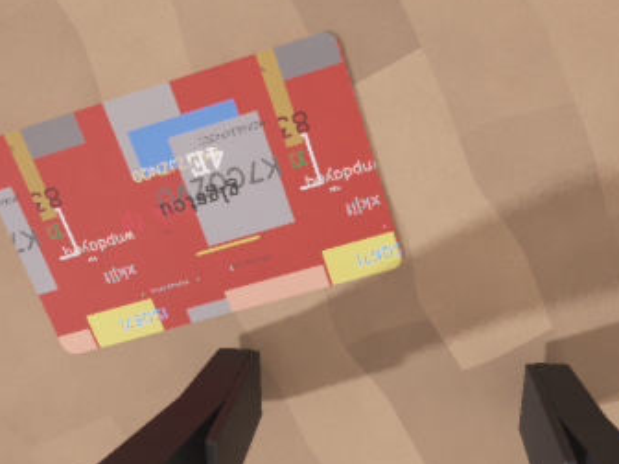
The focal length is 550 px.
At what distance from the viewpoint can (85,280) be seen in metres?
0.136

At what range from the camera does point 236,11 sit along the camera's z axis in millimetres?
114

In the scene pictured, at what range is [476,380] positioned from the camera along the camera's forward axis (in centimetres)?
13.0

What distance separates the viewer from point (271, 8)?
0.370 ft

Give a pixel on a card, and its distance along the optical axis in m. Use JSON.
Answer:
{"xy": [194, 196], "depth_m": 0.126}

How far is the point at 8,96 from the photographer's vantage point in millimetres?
127
